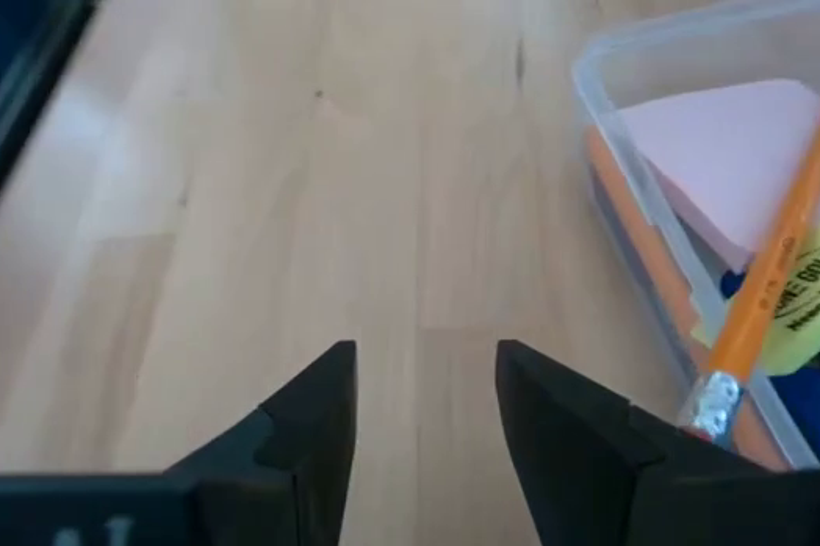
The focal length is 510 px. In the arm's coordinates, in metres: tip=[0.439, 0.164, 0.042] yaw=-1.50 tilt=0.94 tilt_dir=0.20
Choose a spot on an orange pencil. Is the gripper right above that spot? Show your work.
Orange pencil: pixel (809, 185)
Spot straight below the gripper: (446, 433)
Offset right in the picture ≈ 0.107 m
Offset up in the picture ≈ 0.055 m
Picture right, in the arm's axes = (cos(yaw), sin(yaw)) = (cos(-1.50), sin(-1.50)) = (0.071, -0.997)
Picture up, in the arm's axes = (-sin(yaw), cos(yaw)) = (0.997, 0.071)
Move = offset right × picture right + offset up × picture up = 0.107 × (0.071, -0.997) + 0.055 × (0.997, 0.071) = (0.062, -0.103) m
New position = tip + move = (0.439, 0.164) + (0.062, -0.103) = (0.501, 0.061) m
Distance to move = √(0.062² + (-0.103)²) = 0.120 m
Lined up (within 0.02 m)? 0.120 ≥ 0.02, so no
